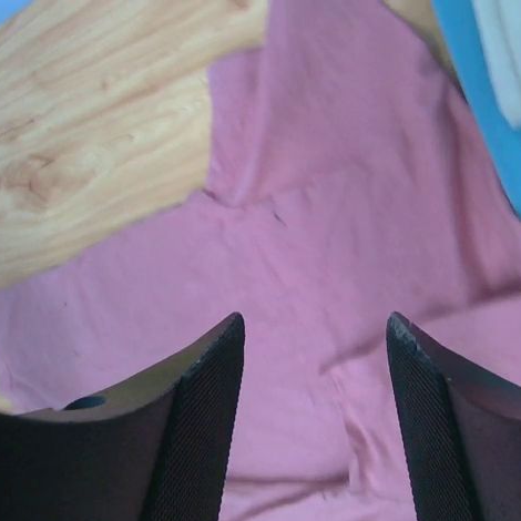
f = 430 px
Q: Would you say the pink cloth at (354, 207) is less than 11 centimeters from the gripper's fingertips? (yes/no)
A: No
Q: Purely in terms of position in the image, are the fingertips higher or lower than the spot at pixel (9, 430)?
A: Higher
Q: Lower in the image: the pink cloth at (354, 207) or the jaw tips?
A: The jaw tips
